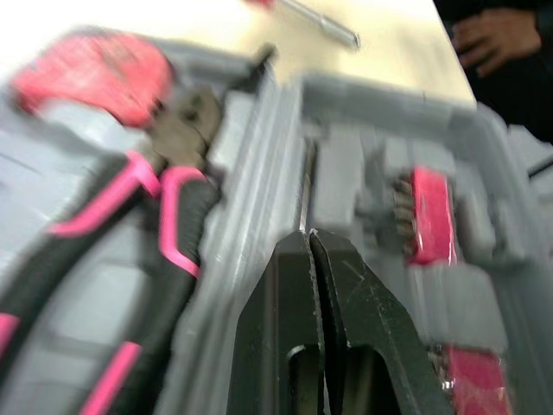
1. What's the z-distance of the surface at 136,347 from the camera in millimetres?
91 mm
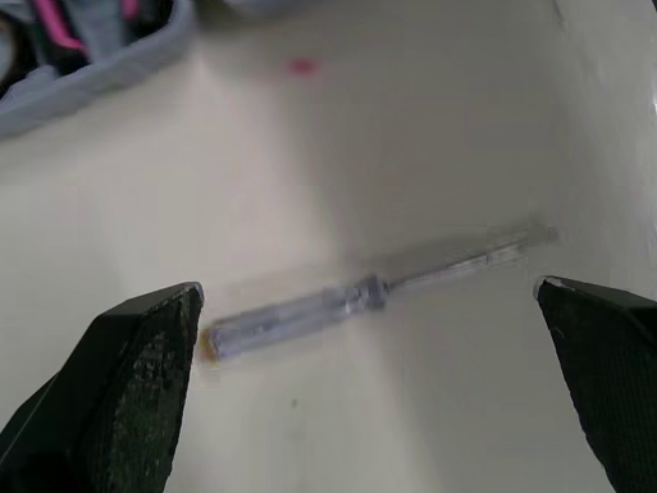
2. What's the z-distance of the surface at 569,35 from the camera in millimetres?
173 mm
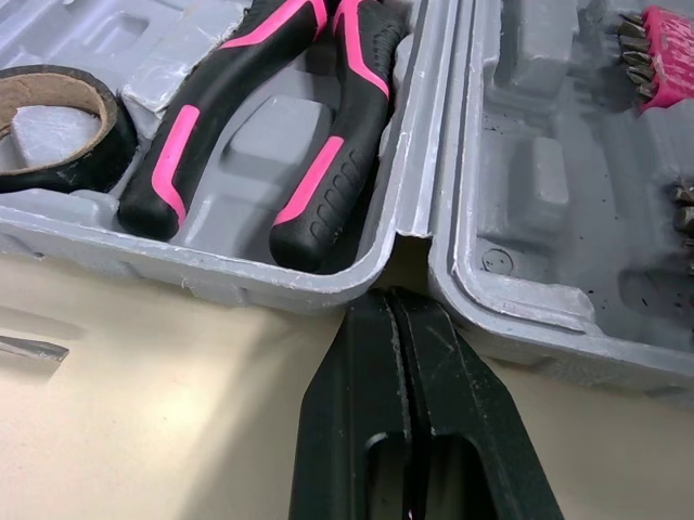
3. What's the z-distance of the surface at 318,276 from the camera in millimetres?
79 mm
